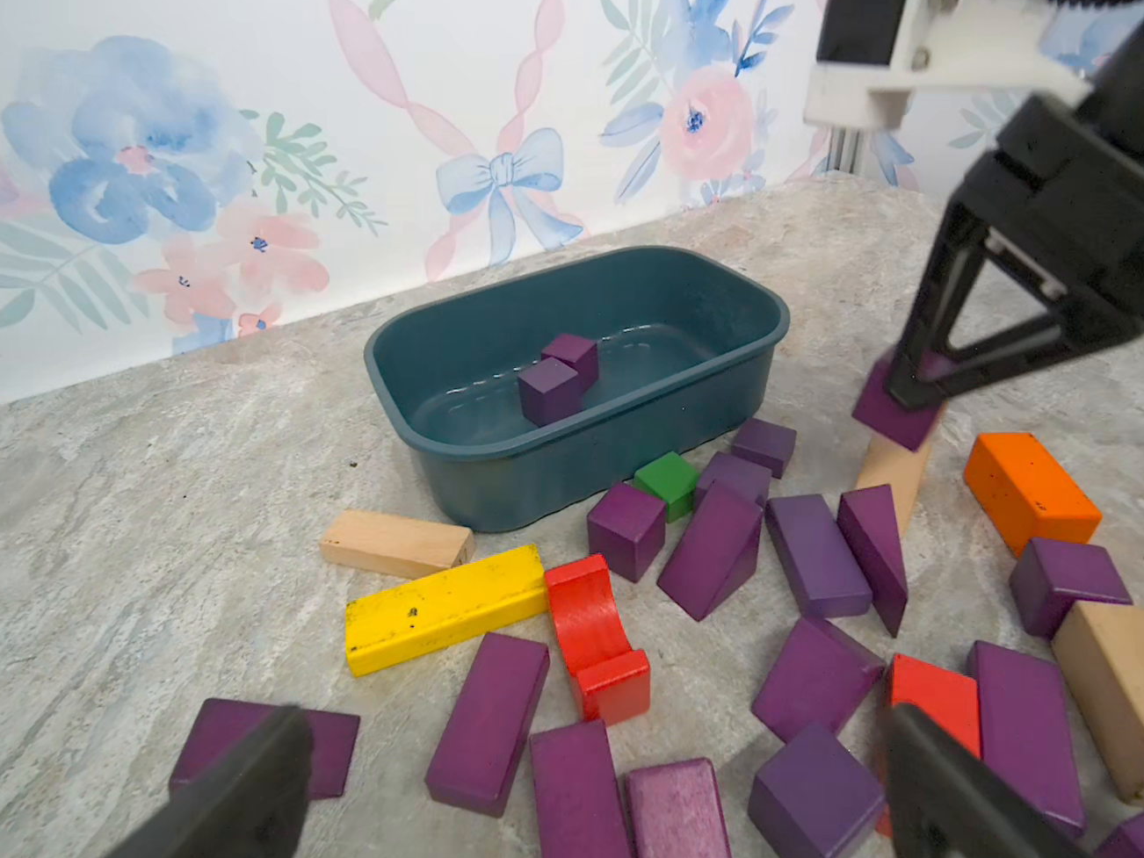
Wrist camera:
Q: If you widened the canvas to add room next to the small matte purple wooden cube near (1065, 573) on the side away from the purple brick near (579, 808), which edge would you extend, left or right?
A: Right
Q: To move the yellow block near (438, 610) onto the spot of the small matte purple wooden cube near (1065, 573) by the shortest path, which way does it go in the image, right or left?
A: Right
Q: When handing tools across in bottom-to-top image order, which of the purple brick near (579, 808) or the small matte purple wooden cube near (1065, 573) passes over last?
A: The small matte purple wooden cube
